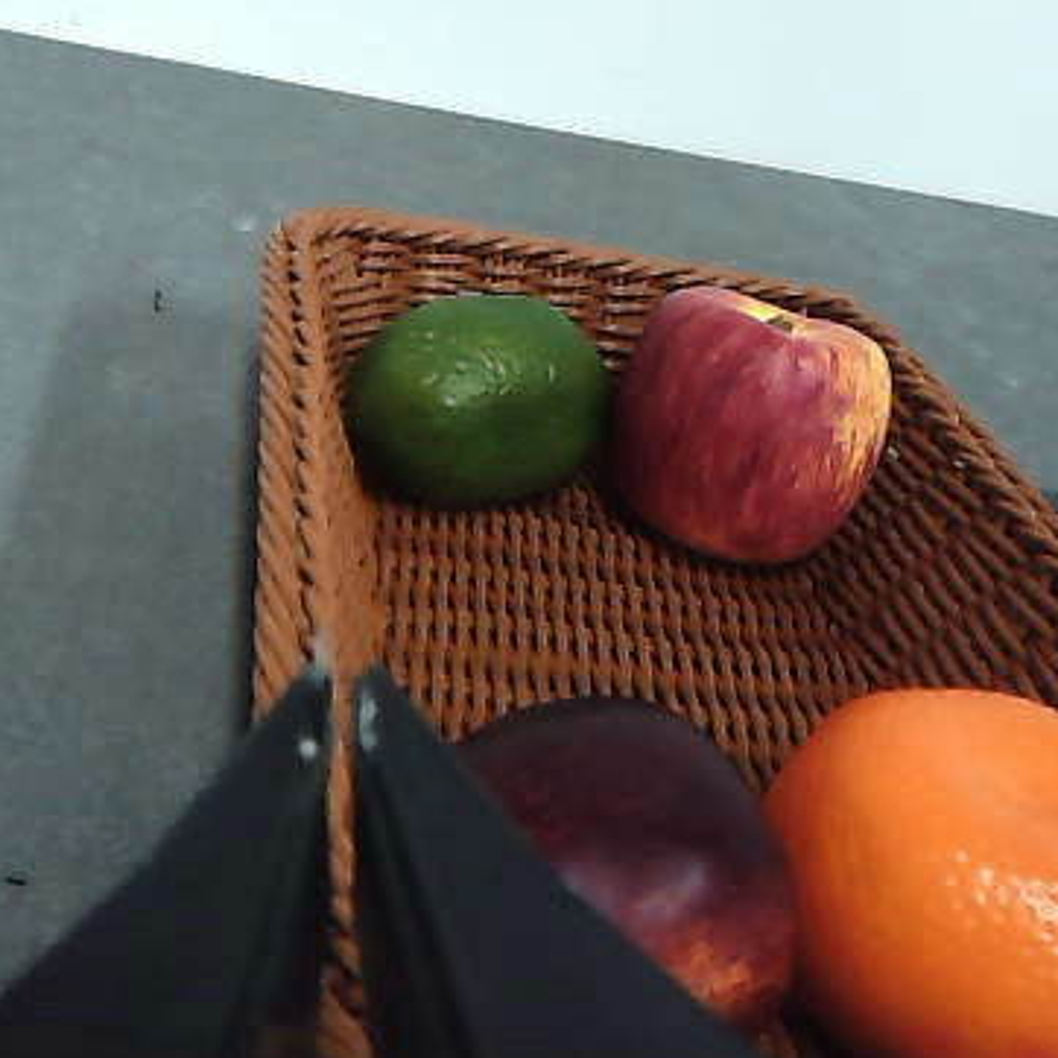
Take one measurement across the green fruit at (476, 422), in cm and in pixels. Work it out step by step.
Real size ≈ 5.6 cm
Endpoints: (476, 296), (476, 504)
Apparent size = 504 − 296 = 208 px
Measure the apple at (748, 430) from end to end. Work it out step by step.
Real size ≈ 6.8 cm
Endpoints: (617, 390), (872, 468)
Apparent size = √((872 − 617)² + (468 − 390)²) = 267 px
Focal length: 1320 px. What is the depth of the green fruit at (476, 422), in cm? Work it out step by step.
Distance from the camera = focal length × real size / apparent size = 1320 × 5.6 / 208 = 35.5 cm
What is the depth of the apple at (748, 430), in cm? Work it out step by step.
Distance from the camera = focal length × real size / apparent size = 1320 × 6.8 / 267 = 33.6 cm
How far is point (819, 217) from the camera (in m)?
0.701
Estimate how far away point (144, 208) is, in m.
0.541
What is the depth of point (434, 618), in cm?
32.8
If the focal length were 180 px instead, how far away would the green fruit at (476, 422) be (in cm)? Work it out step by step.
Distance from the camera = focal length × real size / apparent size = 180 × 5.6 / 208 = 4.8 cm
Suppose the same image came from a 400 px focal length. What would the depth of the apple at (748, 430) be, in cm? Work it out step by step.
Distance from the camera = focal length × real size / apparent size = 400 × 6.8 / 267 = 10.2 cm
